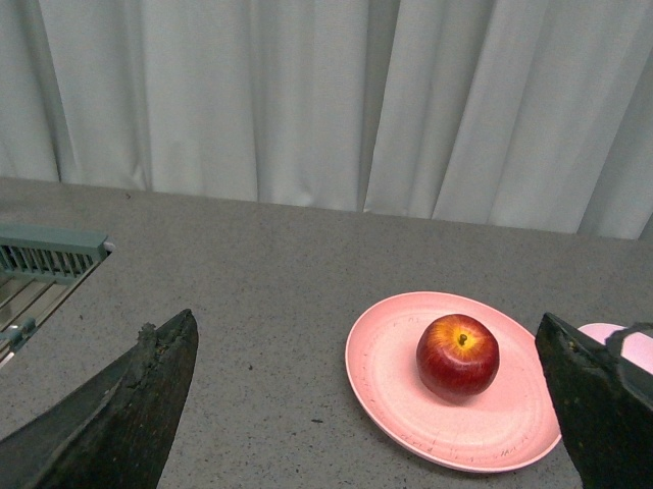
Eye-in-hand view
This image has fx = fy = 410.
Input: In this image, should the gripper shift left or right to narrow the gap between itself and the plate at (504,428)?
Output: right
Input: is the apple too far away for the fingertips if they can only reach 0.6 m? Yes or no?
Output: no
